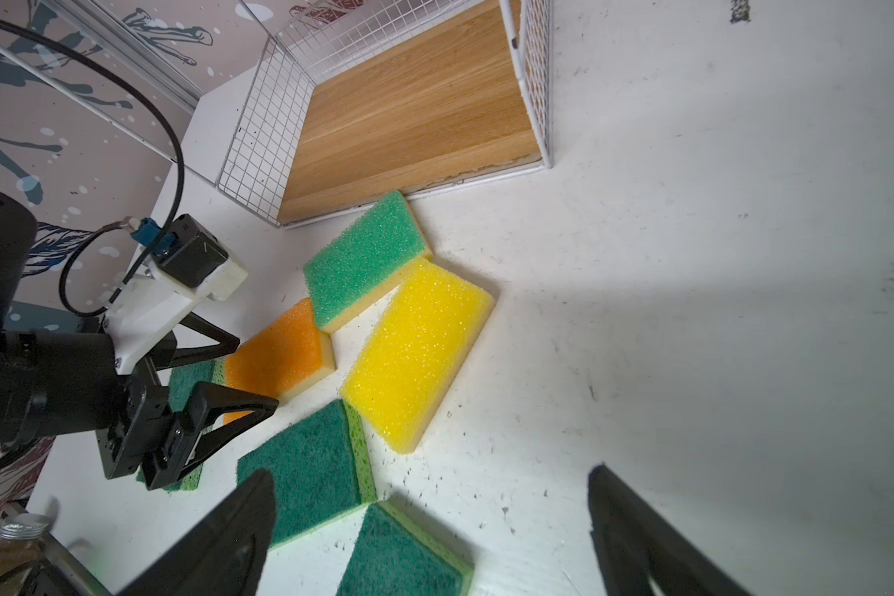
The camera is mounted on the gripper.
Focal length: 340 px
Prompt: The yellow sponge seen at column 403, row 372 left of the hand? Return a boolean.
Response: True

Prompt: What vertical direction in the picture is the light green sponge seen at column 357, row 269 from the orange sponge seen at column 280, row 363, up or down?
Response: Up.

Prompt: Is the orange sponge seen at column 280, row 363 located right or left of the gripper in the camera view?
Response: Left.

Prompt: Direction in the image for moving the light green sponge seen at column 357, row 269 to the yellow sponge seen at column 403, row 372? Answer up or down.
Response: Down.

